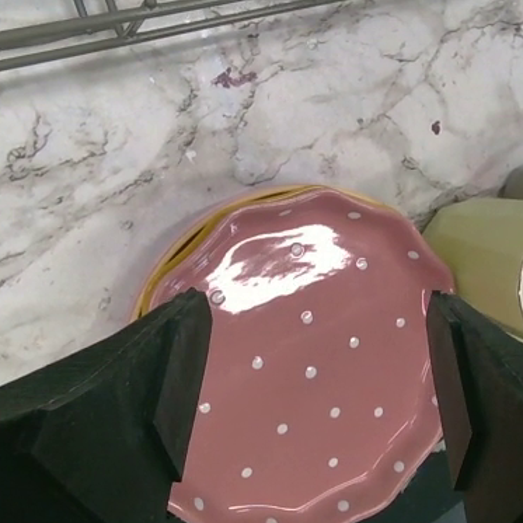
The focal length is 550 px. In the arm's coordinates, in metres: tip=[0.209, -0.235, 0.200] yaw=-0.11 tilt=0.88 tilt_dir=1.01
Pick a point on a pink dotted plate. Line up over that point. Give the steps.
Pink dotted plate: at (317, 422)
Going straight down, the gripper lands at: (200, 251)
Offset right in the picture ≈ 0.066 m
Offset up in the picture ≈ -0.104 m
Picture right, in the arm's axes = (cos(yaw), sin(yaw)) = (cos(-0.11), sin(-0.11)) = (0.994, -0.110)
Picture up, in the arm's axes = (-sin(yaw), cos(yaw)) = (0.110, 0.994)
Move = offset right × picture right + offset up × picture up = 0.066 × (0.994, -0.110) + (-0.104) × (0.110, 0.994) = (0.054, -0.111) m
New position = tip + move = (0.209, -0.235) + (0.054, -0.111) = (0.263, -0.346) m
Length of the move = √(0.054² + (-0.111)²) = 0.123 m
Lined up before the move (within 0.02 m)? 0.123 ≥ 0.02, so no
